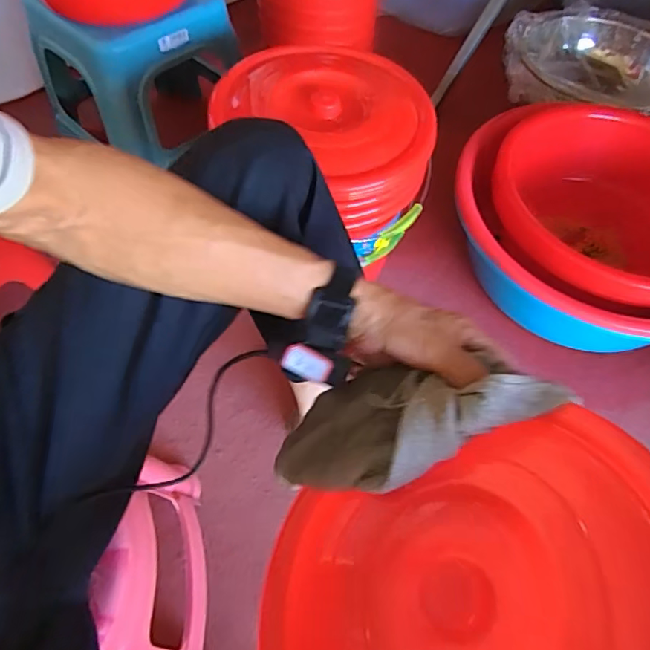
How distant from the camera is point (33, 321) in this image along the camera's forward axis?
0.414m

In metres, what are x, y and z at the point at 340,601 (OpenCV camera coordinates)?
(0.013, 0.194, 0.383)

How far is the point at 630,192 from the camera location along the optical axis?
0.945m

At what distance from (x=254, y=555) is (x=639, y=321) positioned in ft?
2.072

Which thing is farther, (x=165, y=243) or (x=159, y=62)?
(x=159, y=62)

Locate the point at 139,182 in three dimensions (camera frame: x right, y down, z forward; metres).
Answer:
(-0.125, -0.098, 0.356)

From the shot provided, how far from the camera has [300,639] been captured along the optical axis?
0.392m

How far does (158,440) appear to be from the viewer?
82.3cm

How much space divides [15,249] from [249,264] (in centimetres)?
62.2

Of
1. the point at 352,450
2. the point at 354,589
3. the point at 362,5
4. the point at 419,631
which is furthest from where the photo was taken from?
the point at 362,5

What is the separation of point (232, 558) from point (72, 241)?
0.530 metres

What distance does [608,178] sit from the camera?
38.07 inches

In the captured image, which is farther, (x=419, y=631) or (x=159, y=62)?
(x=159, y=62)

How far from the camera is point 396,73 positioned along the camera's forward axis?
28.84 inches

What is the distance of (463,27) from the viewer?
53.30 inches

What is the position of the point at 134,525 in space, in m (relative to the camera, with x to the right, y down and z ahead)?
(-0.177, 0.186, 0.520)

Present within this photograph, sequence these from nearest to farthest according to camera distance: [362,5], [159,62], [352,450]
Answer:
[352,450]
[159,62]
[362,5]

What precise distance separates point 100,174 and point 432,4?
1.329 m

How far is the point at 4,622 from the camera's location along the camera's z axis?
1.178 ft

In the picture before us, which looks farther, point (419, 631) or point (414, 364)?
point (414, 364)

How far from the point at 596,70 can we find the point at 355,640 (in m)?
1.378

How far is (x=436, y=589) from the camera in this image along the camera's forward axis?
350 millimetres

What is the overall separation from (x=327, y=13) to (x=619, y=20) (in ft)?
2.433
